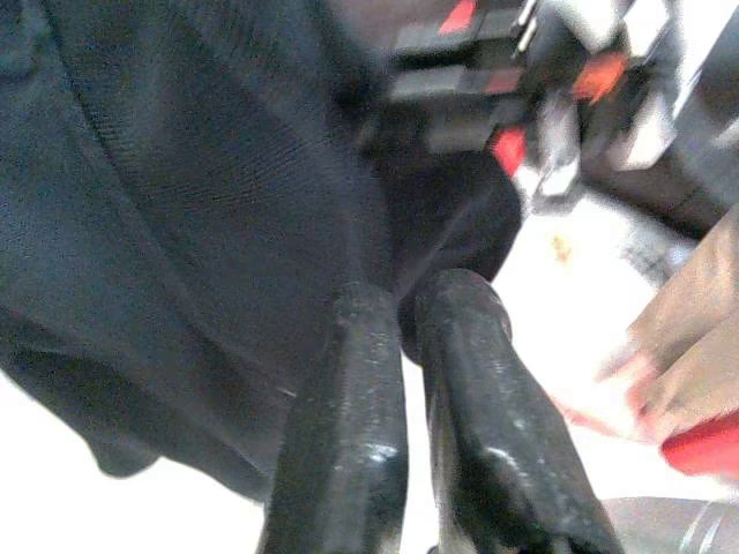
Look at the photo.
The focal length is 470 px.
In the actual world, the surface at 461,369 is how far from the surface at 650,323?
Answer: 97.7 centimetres
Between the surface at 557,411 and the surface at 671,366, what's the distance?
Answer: 95.6 centimetres
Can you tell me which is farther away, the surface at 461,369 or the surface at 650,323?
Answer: the surface at 650,323
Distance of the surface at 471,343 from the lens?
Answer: 6.5 centimetres
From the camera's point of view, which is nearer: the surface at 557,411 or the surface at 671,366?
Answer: the surface at 557,411
